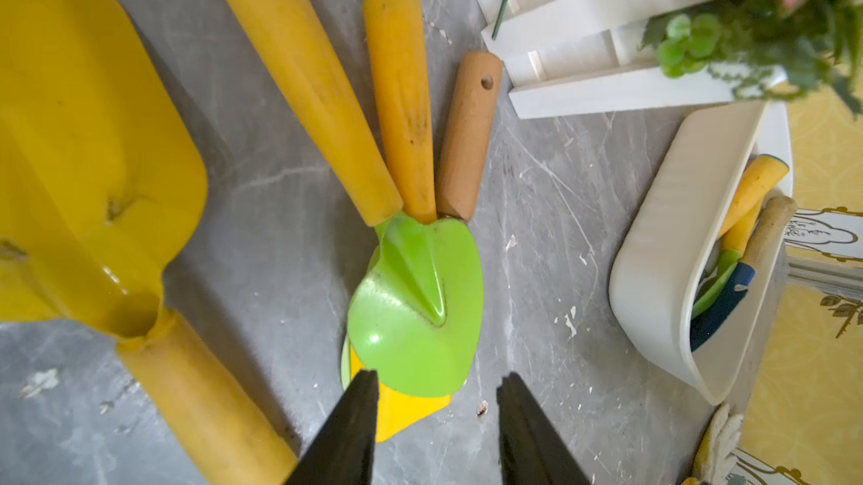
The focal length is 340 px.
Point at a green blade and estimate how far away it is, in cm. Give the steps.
Position in the image: (417, 309)
Endpoints: (399, 393), (434, 222)
Apparent size = sqrt((434 - 399)**2 + (393 - 222)**2) = 175 px
Actual size ~ 8.0 cm
Distance from the camera = focal length * actual size / apparent size = 340 * 8.0 / 175 = 15.5 cm
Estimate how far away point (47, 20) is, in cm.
9.1
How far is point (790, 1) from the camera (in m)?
0.079
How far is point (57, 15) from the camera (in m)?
0.092
